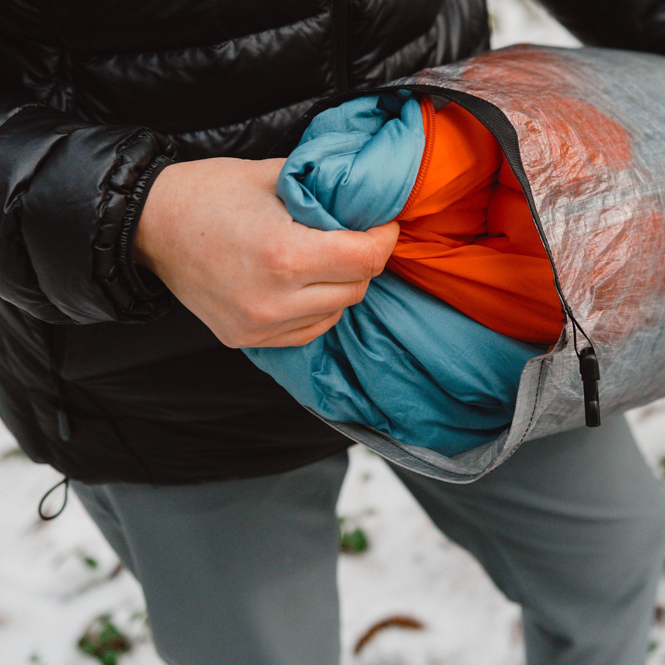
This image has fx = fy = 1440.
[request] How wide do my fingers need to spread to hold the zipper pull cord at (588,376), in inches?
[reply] About 0.4in.
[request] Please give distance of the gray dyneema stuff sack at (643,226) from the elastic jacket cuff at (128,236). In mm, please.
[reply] About 282mm.
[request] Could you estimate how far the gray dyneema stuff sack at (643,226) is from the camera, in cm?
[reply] About 81.3cm.
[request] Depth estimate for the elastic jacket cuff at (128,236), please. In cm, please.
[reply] About 75.0cm.
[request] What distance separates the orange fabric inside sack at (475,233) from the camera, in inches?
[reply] About 33.0in.
